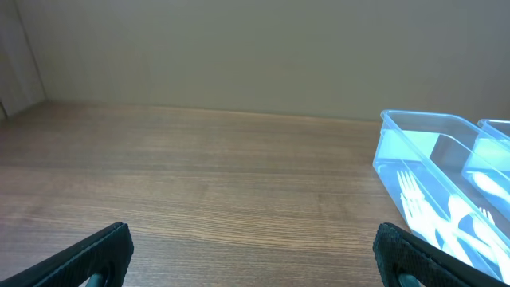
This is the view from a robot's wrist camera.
**Which way should the end effector shift to line up with the container @ [433, 170], left or right?**
Right, I think.

